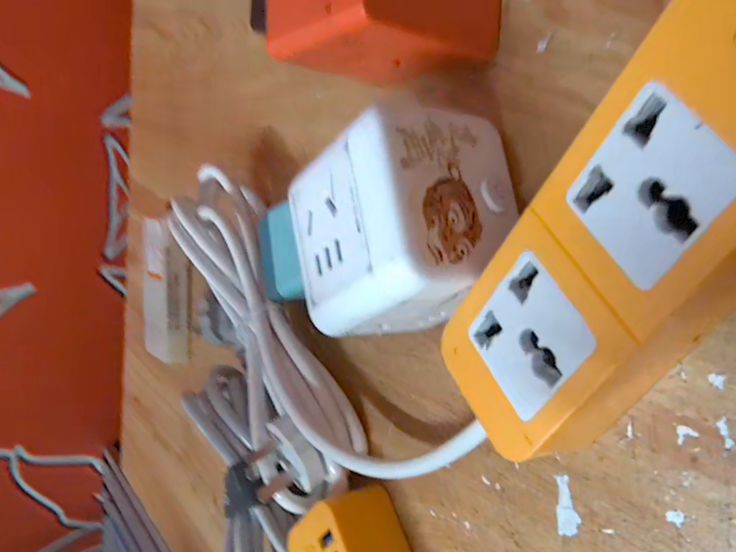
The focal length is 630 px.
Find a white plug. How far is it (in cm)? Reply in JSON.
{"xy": [405, 213], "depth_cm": 18.4}
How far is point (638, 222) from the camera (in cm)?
15.2
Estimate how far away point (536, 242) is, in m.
0.176
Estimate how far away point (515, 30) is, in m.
0.215
